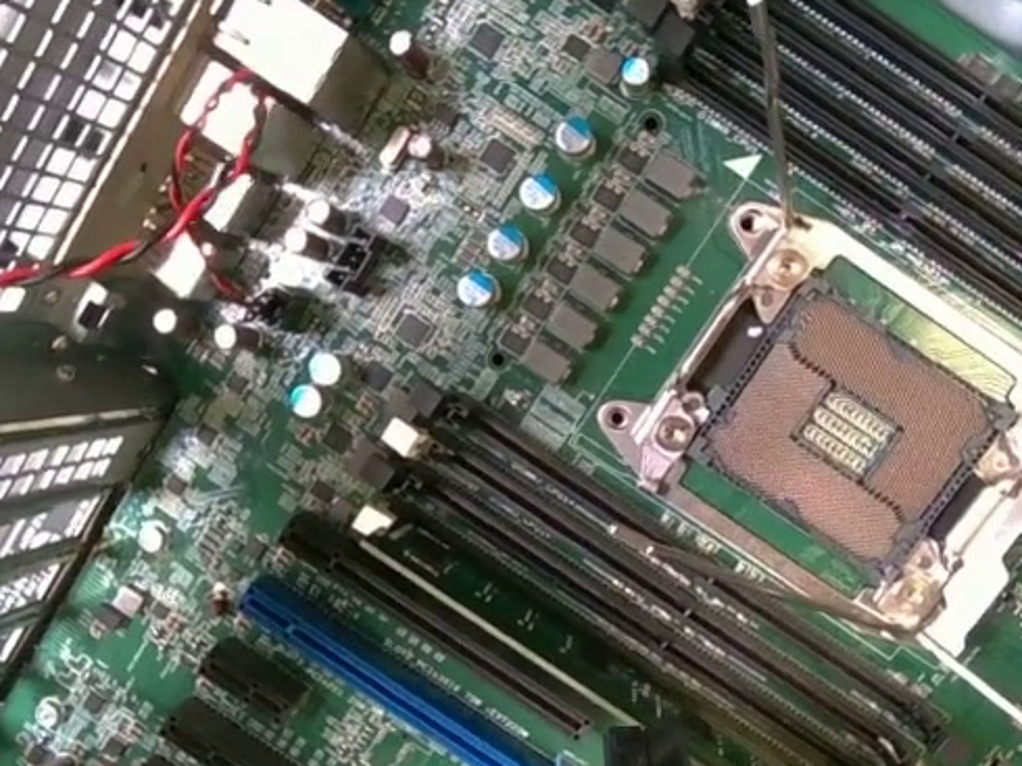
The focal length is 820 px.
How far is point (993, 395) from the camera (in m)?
0.194
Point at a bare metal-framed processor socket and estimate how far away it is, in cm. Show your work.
Location: (843, 439)
Edge pixels: (703, 331), (1016, 539)
Apparent size = sqrt((1016 - 703)^2 + (539 - 331)^2) = 376 px
Real size: about 8.6 cm
Distance from the camera = focal length * real size / apparent size = 820 * 8.6 / 376 = 18.8 cm
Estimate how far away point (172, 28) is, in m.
0.160
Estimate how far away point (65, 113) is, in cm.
15.0
